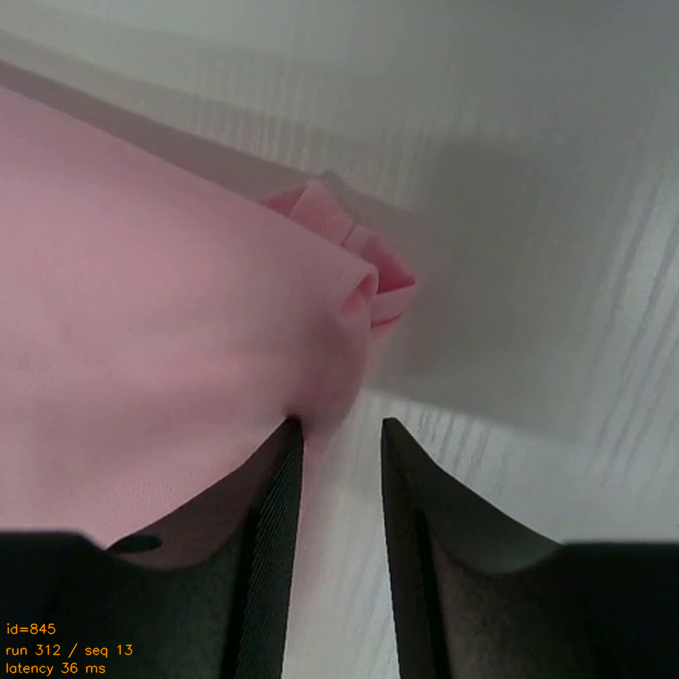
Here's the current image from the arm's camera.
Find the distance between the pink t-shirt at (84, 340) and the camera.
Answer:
About 17.5 cm
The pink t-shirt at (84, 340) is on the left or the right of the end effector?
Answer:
Left
